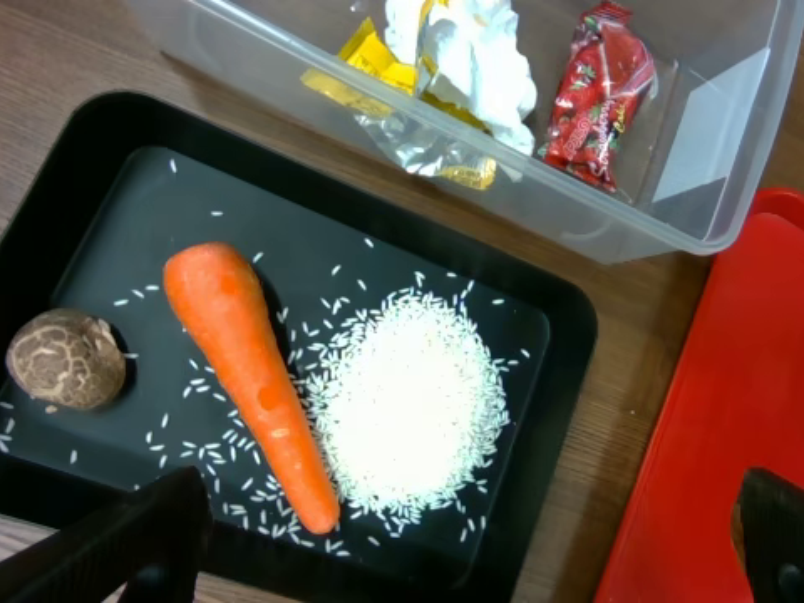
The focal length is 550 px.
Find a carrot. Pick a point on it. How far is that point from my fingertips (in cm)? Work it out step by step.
Where the fingertips would meet: at (470, 495), depth ≈ 9.5 cm
Carrot: at (210, 277), depth ≈ 24.4 cm
Forward = object depth - fingertip depth = 24.4 - 9.5 = 14.9 cm
Right of the fingertips ≈ -11.9 cm
Down from the fingertips ≈ -4.6 cm
Distance = √(forward² + right² + down²) = √(14.9² + (-11.9)² + (-4.6)²) = 19.6 cm
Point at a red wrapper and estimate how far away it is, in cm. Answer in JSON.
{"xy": [607, 77], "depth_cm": 32.2}
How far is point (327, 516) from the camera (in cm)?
26.1
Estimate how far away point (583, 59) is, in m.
0.334
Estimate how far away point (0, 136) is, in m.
0.263
